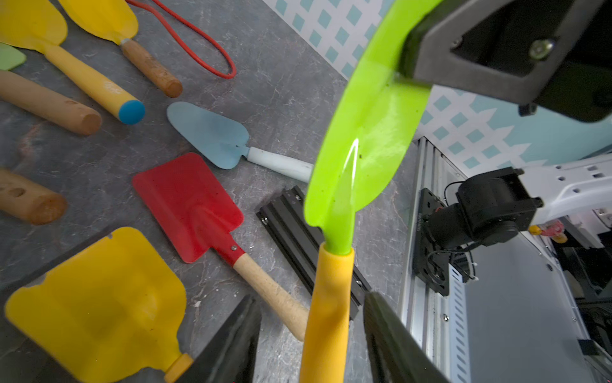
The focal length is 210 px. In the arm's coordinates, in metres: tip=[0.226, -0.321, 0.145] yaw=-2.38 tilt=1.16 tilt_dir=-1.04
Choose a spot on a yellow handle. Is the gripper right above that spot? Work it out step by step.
Yellow handle: at (327, 315)
Where the gripper would land: (308, 306)
Error right in the picture ≈ 0.009 m
Error up in the picture ≈ -0.003 m
Picture right, in the arm's axes = (cos(yaw), sin(yaw)) = (cos(-2.38), sin(-2.38)) = (-0.724, -0.690)
Picture up, in the arm's axes = (-sin(yaw), cos(yaw)) = (0.690, -0.724)
Move = error right × picture right + error up × picture up = 0.009 × (-0.724, -0.690) + (-0.003) × (0.690, -0.724) = (-0.009, -0.004) m
Goal = tip + move = (0.226, -0.321) + (-0.009, -0.004) = (0.217, -0.325) m
Length of the move = √((-0.009)² + (-0.004)²) = 0.010 m
Lined up (within 0.02 m)? 0.010 < 0.02, so yes
